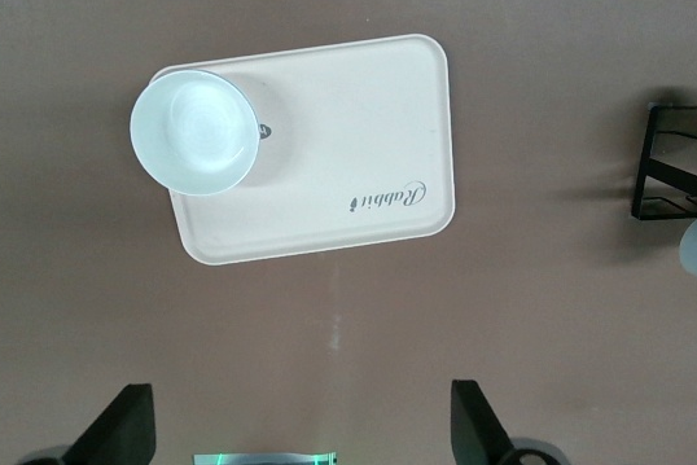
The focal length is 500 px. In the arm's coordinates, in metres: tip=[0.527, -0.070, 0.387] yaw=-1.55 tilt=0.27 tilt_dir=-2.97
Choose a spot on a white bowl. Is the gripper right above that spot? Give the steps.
White bowl: pixel (196, 137)
Spot straight below the gripper: (311, 130)
Error right in the picture ~ -0.117 m
Error up in the picture ~ -0.001 m
Picture right, in the arm's axes = (cos(yaw), sin(yaw)) = (cos(-1.55), sin(-1.55)) = (0.021, -1.000)
Picture up, in the arm's axes = (-sin(yaw), cos(yaw)) = (1.000, 0.021)
Move = error right * picture right + error up * picture up = -0.117 * (0.021, -1.000) + (-0.001) * (1.000, 0.021) = (-0.003, 0.117) m
Goal = tip + move = (0.527, -0.070) + (-0.003, 0.117) = (0.524, 0.047) m
Length of the move = sqrt((-0.003)**2 + 0.117**2) = 0.117 m
Lined up (within 0.02 m)? 0.117 >= 0.02, so no
